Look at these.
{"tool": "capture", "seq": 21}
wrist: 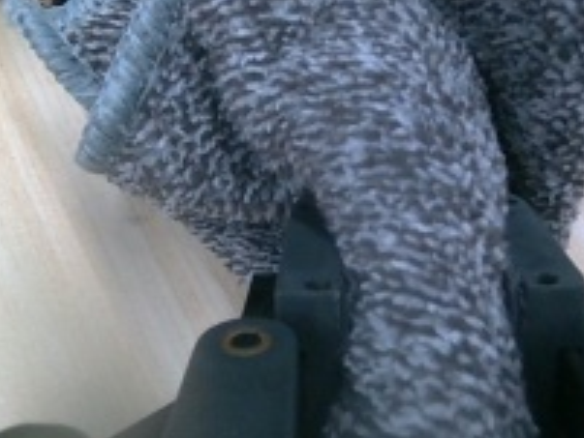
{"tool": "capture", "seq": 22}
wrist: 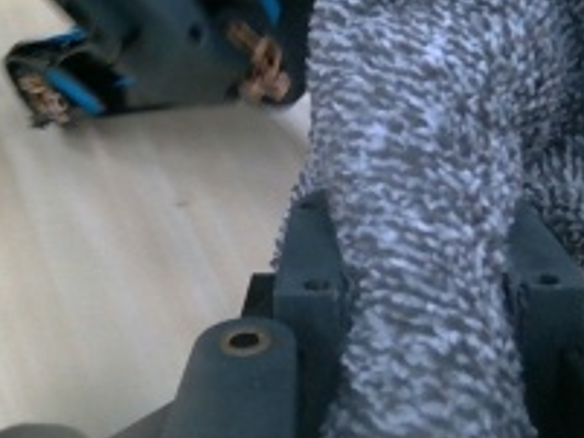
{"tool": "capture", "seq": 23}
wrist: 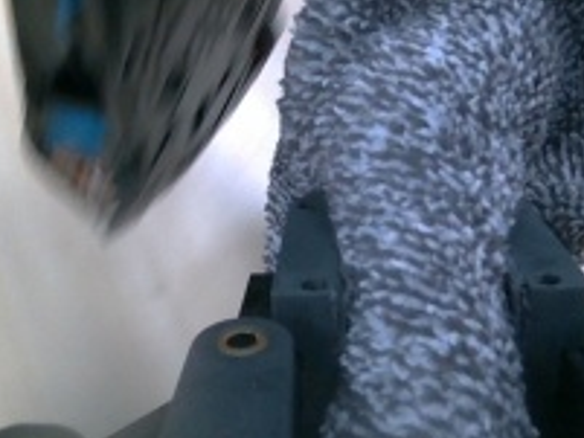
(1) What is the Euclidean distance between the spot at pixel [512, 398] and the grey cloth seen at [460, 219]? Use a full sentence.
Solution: A straight line from the spot at pixel [512, 398] to the grey cloth seen at [460, 219] would be 2.2 cm long.
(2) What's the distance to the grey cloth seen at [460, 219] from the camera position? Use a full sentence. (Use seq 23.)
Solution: Relative to the camera, the grey cloth seen at [460, 219] sits at a depth of 7.8 cm.
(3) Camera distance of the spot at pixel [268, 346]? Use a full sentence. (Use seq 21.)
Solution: The range from the camera to the spot at pixel [268, 346] is 6.9 cm.
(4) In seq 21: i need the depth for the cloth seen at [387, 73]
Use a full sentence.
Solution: The image puts the cloth seen at [387, 73] at a depth of 8.1 cm.
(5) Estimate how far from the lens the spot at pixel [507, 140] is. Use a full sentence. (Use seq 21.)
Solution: The image puts the spot at pixel [507, 140] at a depth of 9.4 cm.
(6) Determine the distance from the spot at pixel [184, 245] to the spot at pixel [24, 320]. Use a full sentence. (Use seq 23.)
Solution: The actual distance between the spot at pixel [184, 245] and the spot at pixel [24, 320] is close to 5.1 cm.
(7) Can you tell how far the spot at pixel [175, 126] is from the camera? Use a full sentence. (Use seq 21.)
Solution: The range from the camera to the spot at pixel [175, 126] is 8.7 cm.
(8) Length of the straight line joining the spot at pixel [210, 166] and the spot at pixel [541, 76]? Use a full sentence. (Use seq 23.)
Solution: The real-world distance between the spot at pixel [210, 166] and the spot at pixel [541, 76] is approximately 14.7 cm.
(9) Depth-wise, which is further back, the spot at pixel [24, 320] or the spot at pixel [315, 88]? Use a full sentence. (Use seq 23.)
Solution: Measured from the camera, the farther of the spot at pixel [24, 320] and the spot at pixel [315, 88] is the spot at pixel [24, 320].
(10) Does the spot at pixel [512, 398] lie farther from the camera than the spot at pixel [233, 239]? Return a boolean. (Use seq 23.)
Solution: False
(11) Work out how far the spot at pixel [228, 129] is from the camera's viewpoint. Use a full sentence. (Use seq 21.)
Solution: The image puts the spot at pixel [228, 129] at a depth of 8.9 cm.
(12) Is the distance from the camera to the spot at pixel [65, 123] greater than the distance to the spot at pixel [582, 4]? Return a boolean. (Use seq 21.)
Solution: True
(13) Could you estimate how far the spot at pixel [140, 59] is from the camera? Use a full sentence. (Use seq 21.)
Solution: The image puts the spot at pixel [140, 59] at a depth of 8.2 cm.
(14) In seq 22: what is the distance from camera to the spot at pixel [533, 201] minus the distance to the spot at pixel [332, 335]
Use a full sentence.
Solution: The distance from the camera to the spot at pixel [533, 201] exceeds that to the spot at pixel [332, 335] by 2.6 cm.
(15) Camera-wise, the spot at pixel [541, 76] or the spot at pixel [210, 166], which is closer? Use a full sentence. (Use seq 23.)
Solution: Of the spot at pixel [541, 76] and the spot at pixel [210, 166], the one in front from the camera's view is the spot at pixel [541, 76].
